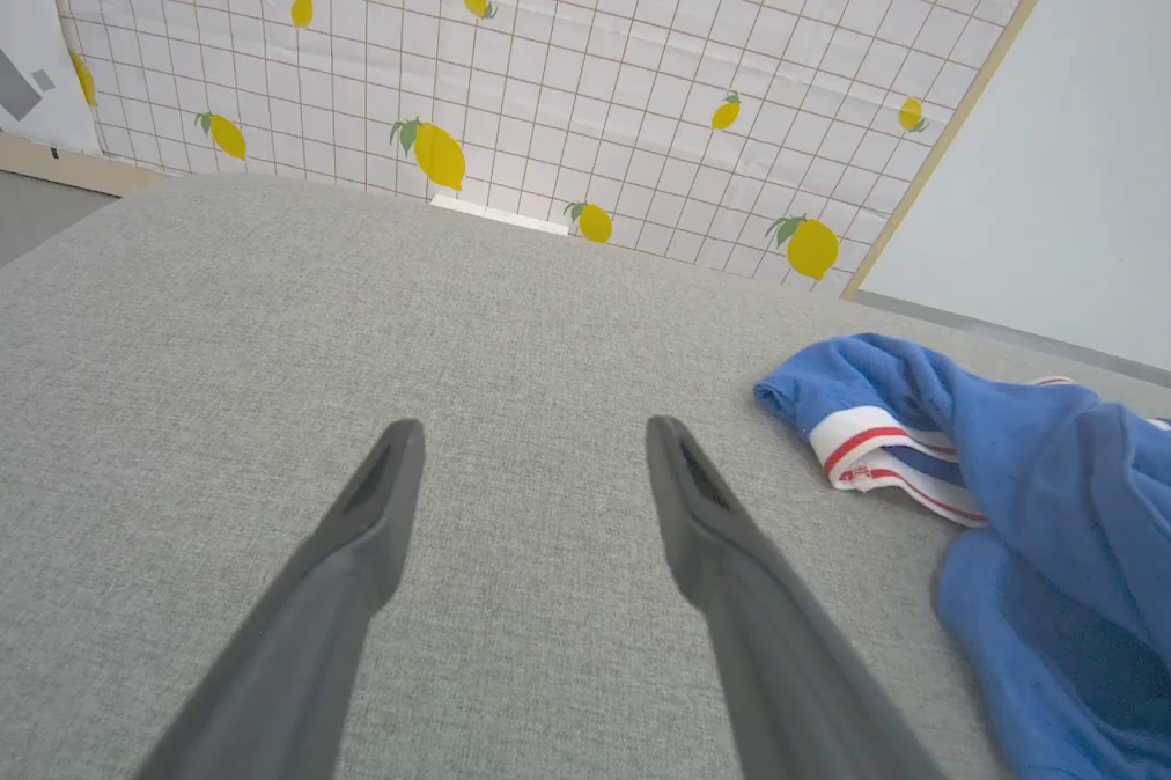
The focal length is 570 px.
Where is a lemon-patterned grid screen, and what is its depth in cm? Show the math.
Location: (515, 116)
Edges: (98, 146), (941, 146)
Apparent span = 941 − 98 = 843 px
True span ≈ 127.9 cm
Distance = focal length × true span / apparent span = 570 × 127.9 / 843 = 86.5 cm
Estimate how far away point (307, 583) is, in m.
0.070
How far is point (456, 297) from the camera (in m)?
0.296
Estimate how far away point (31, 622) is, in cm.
15.1
